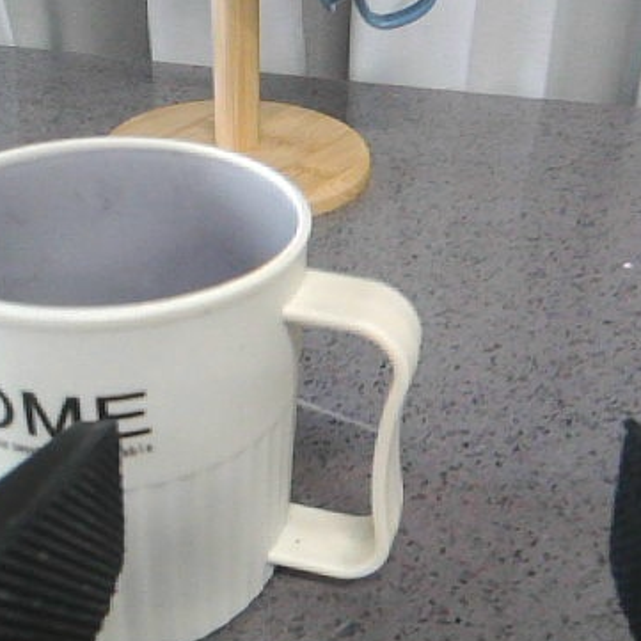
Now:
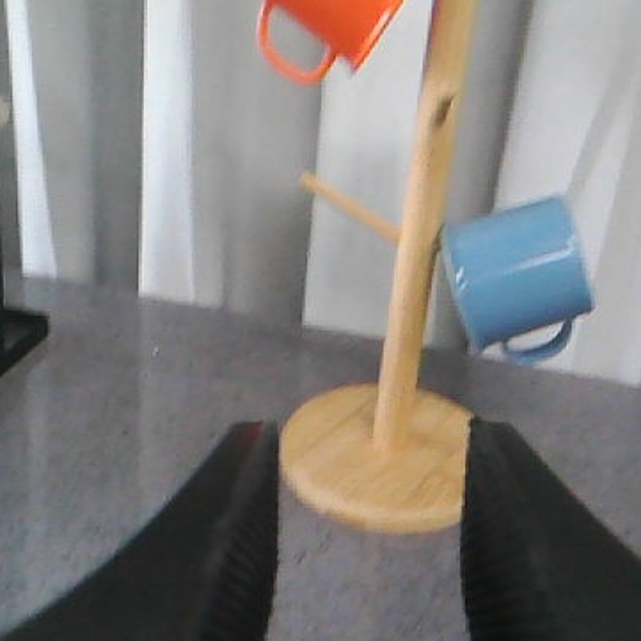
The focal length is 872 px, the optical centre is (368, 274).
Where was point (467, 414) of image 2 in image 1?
[337, 123]
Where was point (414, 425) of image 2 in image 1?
[269, 129]
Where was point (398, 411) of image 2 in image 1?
[239, 92]
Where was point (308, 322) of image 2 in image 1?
[156, 58]
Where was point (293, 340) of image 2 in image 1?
[134, 72]
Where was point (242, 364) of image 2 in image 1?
[66, 94]
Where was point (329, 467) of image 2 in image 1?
hidden
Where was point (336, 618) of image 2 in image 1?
hidden
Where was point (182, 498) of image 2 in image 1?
on the gripper
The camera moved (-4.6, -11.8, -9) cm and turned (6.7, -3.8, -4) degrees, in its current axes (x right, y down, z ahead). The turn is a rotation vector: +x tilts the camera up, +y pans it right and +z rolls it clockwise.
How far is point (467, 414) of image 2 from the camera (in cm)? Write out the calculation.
In image 1: (337, 123)
Lens distortion: small
With the camera's turn undone = (337, 123) rotated by (-6.7, 3.8, 4) degrees = (402, 227)
Shift in y = 227 − 414 = -187 px
Pixels from centre = 227 − 274 = -47 px
Depth = (focal length × move down − pixels from centre × move ahead) ÷ shift = (872 × (-11.8) − (-47) × (-9)) ÷ (-187) = (-10289.6 − 423) ÷ (-187) = -10712.6 ÷ (-187) = 57.3 cm
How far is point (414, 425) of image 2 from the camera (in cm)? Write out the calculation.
In image 1: (269, 129)
Lens distortion: small
With the camera's turn undone = (269, 129) rotated by (-6.7, 3.8, 4) degrees = (335, 228)
Shift in y = 228 − 425 = -197 px
Pixels from centre = 228 − 274 = -46 px
Depth = (focal length × move down − pixels from centre × move ahead) ÷ shift = (872 × (-11.8) − (-46) × (-9)) ÷ (-197) = (-10289.6 − 414) ÷ (-197) = -10703.6 ÷ (-197) = 54.3 cm
